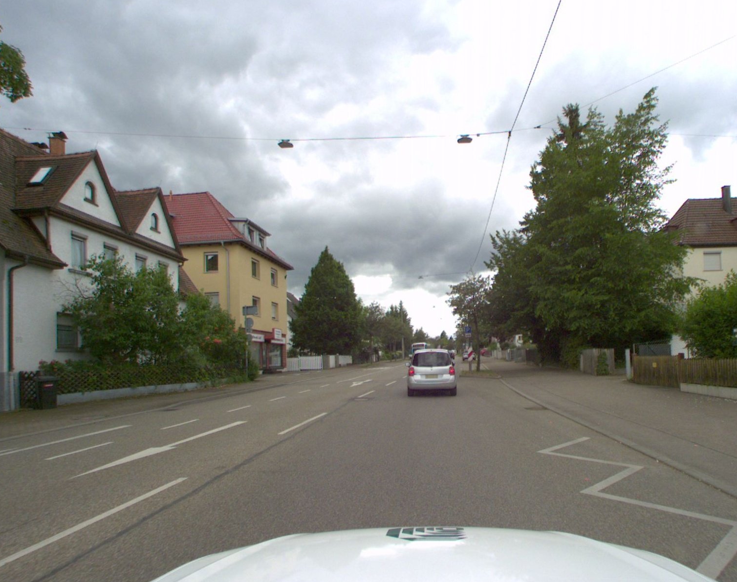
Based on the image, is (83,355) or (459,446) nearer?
(459,446)

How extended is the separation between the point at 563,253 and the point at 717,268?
16.3 metres

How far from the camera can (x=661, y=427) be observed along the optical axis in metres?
7.72

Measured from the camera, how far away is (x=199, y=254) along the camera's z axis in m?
34.6

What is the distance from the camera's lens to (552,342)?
30855mm

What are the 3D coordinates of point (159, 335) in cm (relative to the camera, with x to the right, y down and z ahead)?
(-823, 183, 1992)

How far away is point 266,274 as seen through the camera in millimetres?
38845

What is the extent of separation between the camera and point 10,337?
16.8 metres

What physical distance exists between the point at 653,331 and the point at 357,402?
1788cm

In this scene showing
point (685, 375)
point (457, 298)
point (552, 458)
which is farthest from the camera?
point (457, 298)

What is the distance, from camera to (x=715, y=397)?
36.0 ft

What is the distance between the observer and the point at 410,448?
7.20m

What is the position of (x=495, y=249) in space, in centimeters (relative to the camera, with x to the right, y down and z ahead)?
(803, -250, 2922)

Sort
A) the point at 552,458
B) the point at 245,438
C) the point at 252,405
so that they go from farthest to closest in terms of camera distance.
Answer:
the point at 252,405
the point at 245,438
the point at 552,458

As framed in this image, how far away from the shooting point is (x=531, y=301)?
25.3 m

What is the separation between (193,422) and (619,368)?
1941cm

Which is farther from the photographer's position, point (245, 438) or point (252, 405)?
point (252, 405)

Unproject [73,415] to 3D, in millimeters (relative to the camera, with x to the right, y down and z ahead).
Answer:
(-8838, 3792, 15112)

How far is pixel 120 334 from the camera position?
1851 cm

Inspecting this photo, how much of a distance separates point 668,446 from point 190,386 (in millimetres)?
19496

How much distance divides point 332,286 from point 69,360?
30957mm

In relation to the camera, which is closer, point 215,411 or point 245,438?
point 245,438

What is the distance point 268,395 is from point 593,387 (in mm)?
12576
